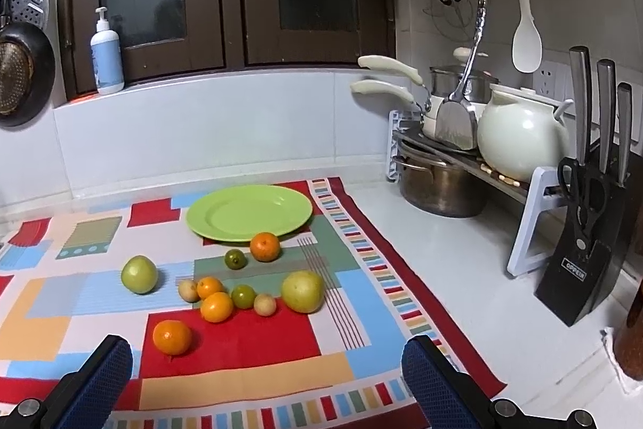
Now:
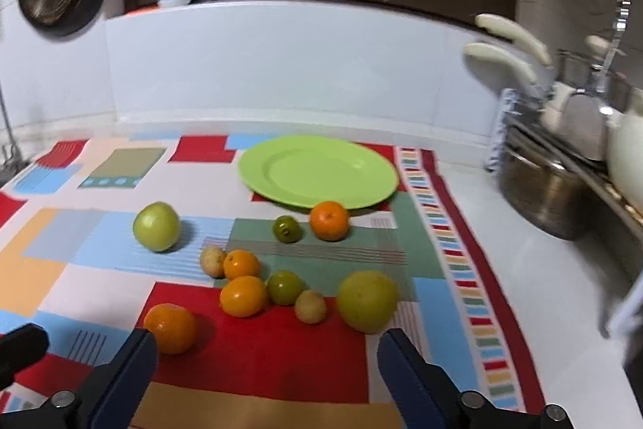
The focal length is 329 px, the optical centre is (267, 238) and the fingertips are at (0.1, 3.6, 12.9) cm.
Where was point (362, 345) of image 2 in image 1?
[307, 321]
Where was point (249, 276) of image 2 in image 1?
[218, 292]
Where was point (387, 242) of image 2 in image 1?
[312, 253]
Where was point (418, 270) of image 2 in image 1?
[339, 267]
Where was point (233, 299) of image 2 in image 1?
[211, 310]
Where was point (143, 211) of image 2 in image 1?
[127, 264]
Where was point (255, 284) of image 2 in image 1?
[223, 296]
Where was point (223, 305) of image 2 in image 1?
[205, 316]
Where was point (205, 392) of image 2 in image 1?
[208, 373]
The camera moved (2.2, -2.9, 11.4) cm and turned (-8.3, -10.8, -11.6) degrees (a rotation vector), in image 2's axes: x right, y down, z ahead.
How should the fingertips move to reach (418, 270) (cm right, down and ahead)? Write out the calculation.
Match in image 1: (339, 267)
Lens distortion: too large to triangulate
Depth by eye ≈ 31.0 cm
Right of the camera ≈ 15.4 cm
Down from the camera ≈ 3.3 cm
From the fingertips = (right, down, depth) − fingertips = (15.4, 3.3, 31.0) − (0.1, 3.6, 12.9) = (15.3, -0.3, 18.1) cm
Would the fingertips close on that exact spot? no
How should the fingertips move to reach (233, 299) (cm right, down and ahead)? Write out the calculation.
Match in image 1: (211, 310)
Lens distortion: small
Corrected for the turn = (211, 310) rotated by (8.3, 10.8, 11.6) degrees = (266, 255)
Shift in y = 255 − 299 = -44 px
Pixels from centre = 255 − 238 = 17 px
Depth = (focal length × move down − pixels from centre × move ahead) / shift = (329 × (-2.9) − 17 × 11.4) / (-44) = (-954.1 − 193.8) / (-44) = -1147.9 / (-44) = 26.1 cm
Right of the camera = (x − centre x) × depth / focal length = (233 − 267) × 26.1 / 329 = -2.7 cm
Down from the camera = (y − centre y) × depth / focal length = (299 − 238) × 26.1 / 329 = 4.8 cm
From the fingertips = (right, down, depth) − fingertips = (-2.7, 4.8, 26.1) − (0.1, 3.6, 12.9) = (-2.8, 1.2, 13.2) cm
Would the fingertips close on that exact spot? no
